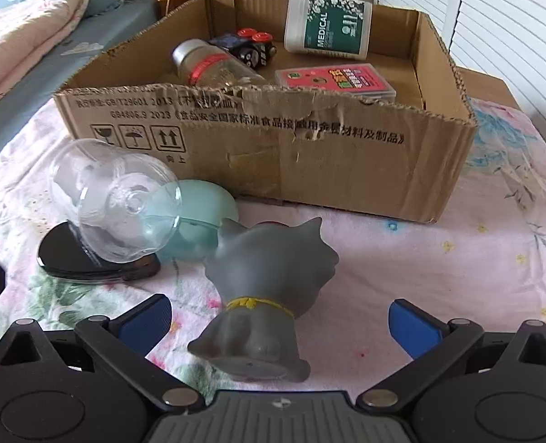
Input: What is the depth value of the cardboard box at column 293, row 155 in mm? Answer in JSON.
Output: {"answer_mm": 175}
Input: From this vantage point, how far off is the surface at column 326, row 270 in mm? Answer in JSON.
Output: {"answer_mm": 141}
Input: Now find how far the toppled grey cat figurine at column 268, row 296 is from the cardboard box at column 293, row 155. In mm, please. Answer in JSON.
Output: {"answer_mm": 79}
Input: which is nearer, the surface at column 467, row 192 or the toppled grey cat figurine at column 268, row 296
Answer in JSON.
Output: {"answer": "toppled grey cat figurine at column 268, row 296"}
